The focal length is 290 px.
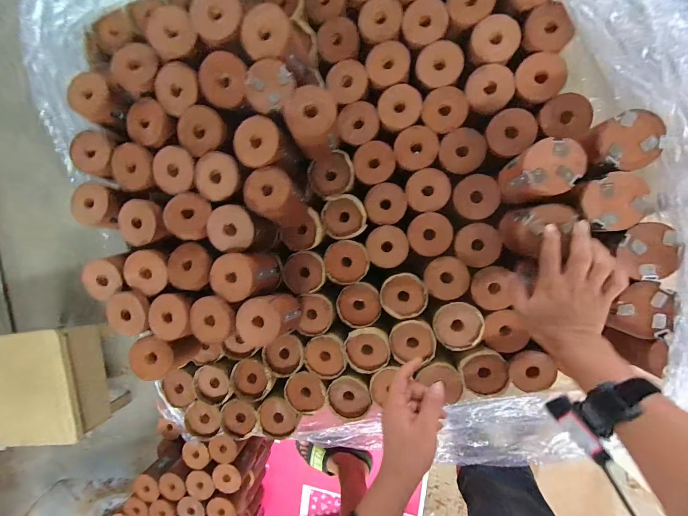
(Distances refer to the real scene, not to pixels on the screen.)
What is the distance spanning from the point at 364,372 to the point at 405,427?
0.196m

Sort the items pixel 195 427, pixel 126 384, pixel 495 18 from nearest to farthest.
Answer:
pixel 495 18 → pixel 195 427 → pixel 126 384

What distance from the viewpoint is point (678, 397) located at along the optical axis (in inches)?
13.94

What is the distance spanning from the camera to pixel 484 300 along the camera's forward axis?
51.1 cm

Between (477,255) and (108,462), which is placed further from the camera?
(108,462)

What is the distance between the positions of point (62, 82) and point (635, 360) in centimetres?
107.5

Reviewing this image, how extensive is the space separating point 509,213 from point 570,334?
22.2 cm

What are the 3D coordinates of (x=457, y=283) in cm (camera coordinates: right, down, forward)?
(20.5, 4.5, 52.2)

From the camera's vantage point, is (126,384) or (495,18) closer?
(495,18)

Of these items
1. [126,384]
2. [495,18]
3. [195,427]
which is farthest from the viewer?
[126,384]

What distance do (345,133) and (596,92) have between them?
0.412m

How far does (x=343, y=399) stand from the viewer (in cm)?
56.4

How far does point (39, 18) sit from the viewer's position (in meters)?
0.491

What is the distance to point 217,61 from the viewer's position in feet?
1.466

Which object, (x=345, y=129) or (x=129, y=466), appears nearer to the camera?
(x=345, y=129)

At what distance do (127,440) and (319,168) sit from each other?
4.364 feet

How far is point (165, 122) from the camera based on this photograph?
498mm

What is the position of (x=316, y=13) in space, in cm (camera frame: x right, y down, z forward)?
(-5.0, -45.2, 53.7)

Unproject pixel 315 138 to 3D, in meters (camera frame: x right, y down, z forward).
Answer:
(-0.047, -0.197, 0.478)

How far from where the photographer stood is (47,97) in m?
0.534

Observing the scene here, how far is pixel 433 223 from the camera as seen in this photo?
1.744 ft

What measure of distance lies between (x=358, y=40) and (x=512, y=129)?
0.320 metres

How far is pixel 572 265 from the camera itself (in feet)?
1.249
